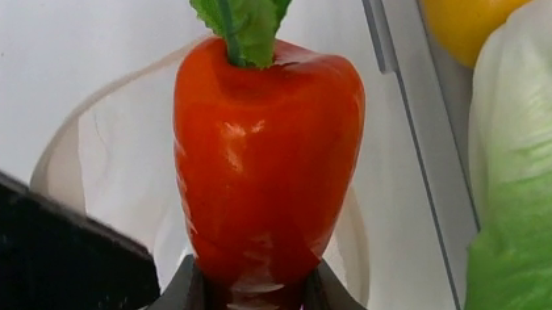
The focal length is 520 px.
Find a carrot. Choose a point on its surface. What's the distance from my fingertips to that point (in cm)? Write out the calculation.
Where the fingertips would meet: pixel (258, 269), depth ~ 14.9 cm
Carrot: pixel (268, 110), depth ~ 9.3 cm
Forward = object depth - fingertip depth = 9.3 - 14.9 = -5.6 cm
Right of the fingertips ~ 0.3 cm
Down from the fingertips ~ -3.6 cm
Distance = sqrt(forward**2 + right**2 + down**2) = sqrt((-5.6)**2 + 0.3**2 + (-3.6)**2) = 6.7 cm
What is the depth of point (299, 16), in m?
0.309
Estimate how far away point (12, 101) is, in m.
0.375
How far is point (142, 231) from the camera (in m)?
0.323
